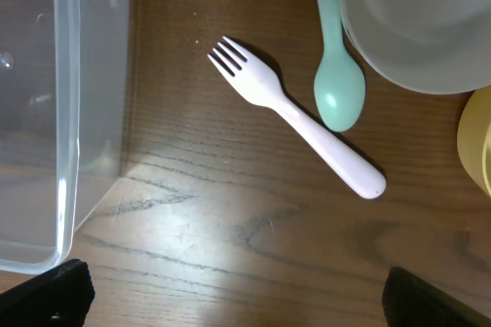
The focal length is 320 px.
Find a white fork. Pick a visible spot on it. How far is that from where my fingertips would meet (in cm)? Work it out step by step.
Where the fingertips would meet: pixel (232, 290), depth ≈ 9.5 cm
White fork: pixel (253, 81), depth ≈ 20.8 cm
Forward = object depth − fingertip depth = 20.8 − 9.5 = 11.3 cm
Right of the fingertips ≈ 1.4 cm
Down from the fingertips ≈ -9.6 cm
Total distance = √(forward² + right² + down²) = √(11.3² + 1.4² + (-9.6)²) = 14.9 cm
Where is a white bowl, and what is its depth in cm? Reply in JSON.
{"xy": [446, 50], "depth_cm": 20.0}
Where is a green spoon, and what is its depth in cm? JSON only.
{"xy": [340, 82], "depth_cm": 20.6}
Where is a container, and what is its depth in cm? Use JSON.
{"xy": [26, 57], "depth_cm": 22.0}
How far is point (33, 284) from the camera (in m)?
0.074
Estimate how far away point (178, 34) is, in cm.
21.1
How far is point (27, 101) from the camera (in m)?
0.229
